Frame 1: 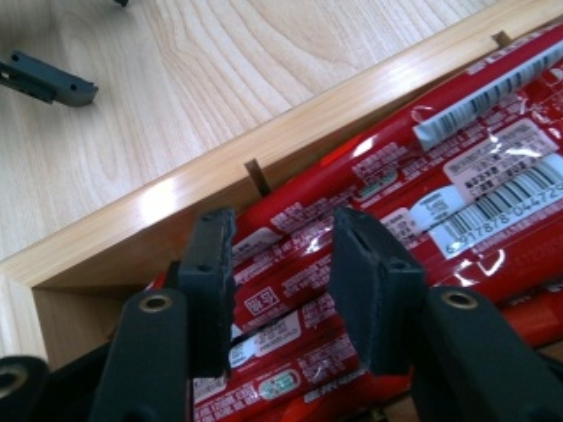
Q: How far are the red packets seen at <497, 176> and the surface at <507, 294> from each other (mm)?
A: roughly 28 mm
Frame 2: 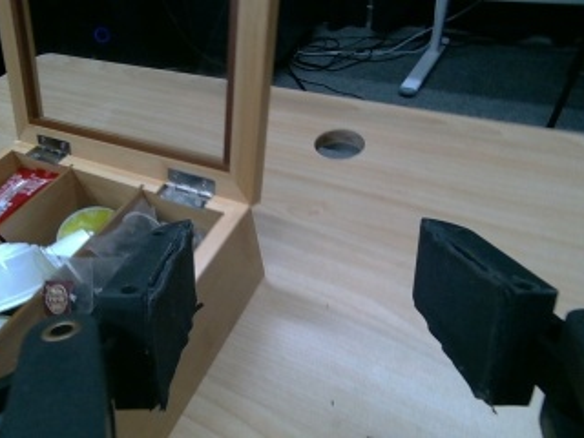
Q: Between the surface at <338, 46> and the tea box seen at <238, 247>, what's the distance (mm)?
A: roughly 1960 mm
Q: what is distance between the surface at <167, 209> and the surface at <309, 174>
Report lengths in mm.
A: roughly 155 mm
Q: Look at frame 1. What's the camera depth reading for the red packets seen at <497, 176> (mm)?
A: roughly 96 mm
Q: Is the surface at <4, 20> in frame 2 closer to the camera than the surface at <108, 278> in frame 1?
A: no
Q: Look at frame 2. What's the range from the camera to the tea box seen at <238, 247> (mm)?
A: roughly 247 mm
